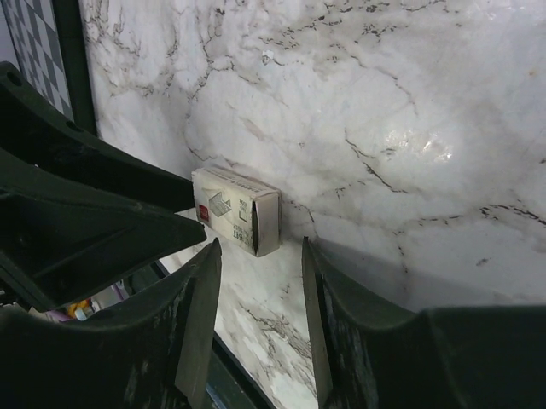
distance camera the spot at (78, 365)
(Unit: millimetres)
48 mm
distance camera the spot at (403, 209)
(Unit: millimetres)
110 mm
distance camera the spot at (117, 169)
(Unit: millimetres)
184 mm
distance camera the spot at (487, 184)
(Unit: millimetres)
89 mm
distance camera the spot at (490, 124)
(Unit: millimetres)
84 mm
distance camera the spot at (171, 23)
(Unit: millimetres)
187 mm
